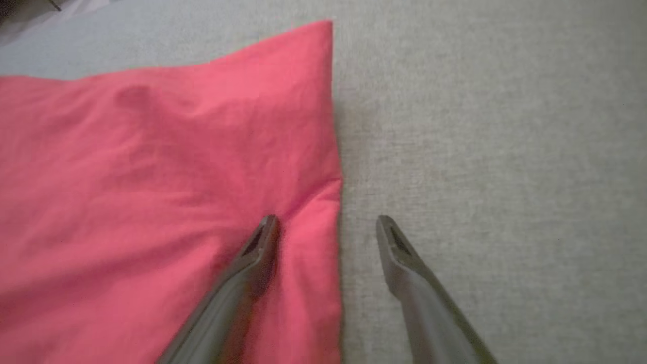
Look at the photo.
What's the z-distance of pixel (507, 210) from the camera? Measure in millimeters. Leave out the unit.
106
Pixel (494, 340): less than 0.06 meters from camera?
no
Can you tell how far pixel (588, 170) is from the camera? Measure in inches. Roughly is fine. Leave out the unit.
4
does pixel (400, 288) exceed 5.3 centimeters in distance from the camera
yes
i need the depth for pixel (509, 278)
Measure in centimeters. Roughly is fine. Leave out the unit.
10
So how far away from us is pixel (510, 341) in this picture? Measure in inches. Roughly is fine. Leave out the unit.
4
